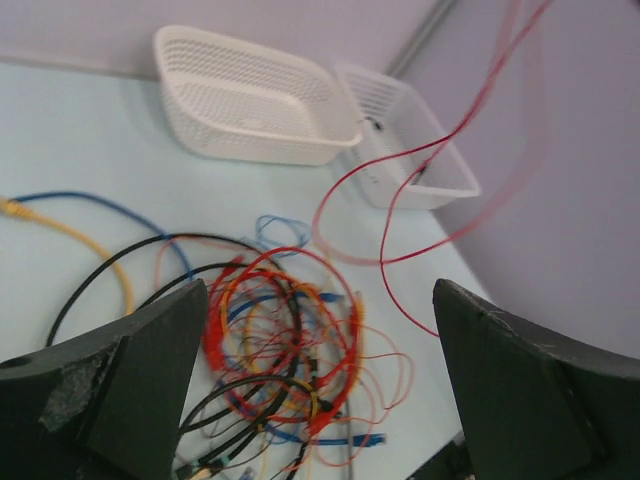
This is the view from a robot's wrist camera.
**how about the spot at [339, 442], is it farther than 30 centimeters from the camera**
Yes

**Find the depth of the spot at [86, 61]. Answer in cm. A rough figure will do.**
Approximately 60 centimeters

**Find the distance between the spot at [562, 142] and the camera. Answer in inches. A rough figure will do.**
Approximately 28 inches

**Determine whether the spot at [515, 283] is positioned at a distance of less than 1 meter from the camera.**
Yes

